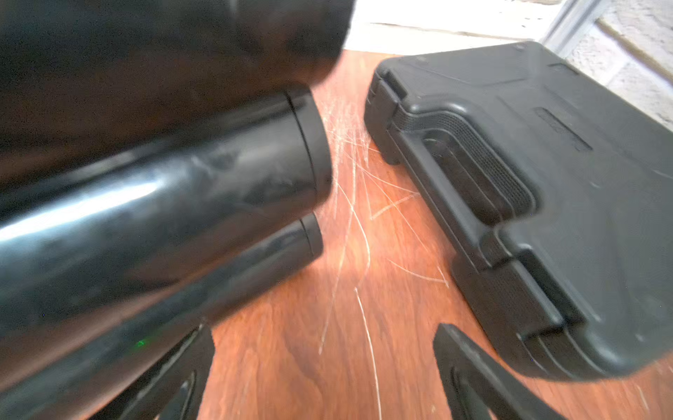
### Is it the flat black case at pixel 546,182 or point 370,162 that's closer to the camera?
The flat black case at pixel 546,182.

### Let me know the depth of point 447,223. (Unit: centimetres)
17 centimetres.

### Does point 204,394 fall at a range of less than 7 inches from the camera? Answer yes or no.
Yes.

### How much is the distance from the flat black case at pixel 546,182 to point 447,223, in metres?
0.06 metres.

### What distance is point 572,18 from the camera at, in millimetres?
327 millimetres.

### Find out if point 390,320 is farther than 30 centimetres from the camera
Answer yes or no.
No.

